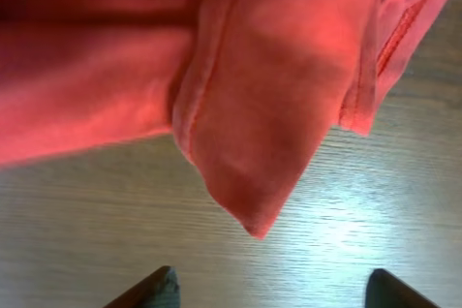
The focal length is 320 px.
The side of the gripper that the cloth @ x=236, y=71 is on is the left.
In the gripper's frame, the cloth @ x=236, y=71 sits relative to its pointing line, up or down, at 5.4 cm up.
Seen from the camera, the cloth @ x=236, y=71 lies at a depth of 12.6 cm.
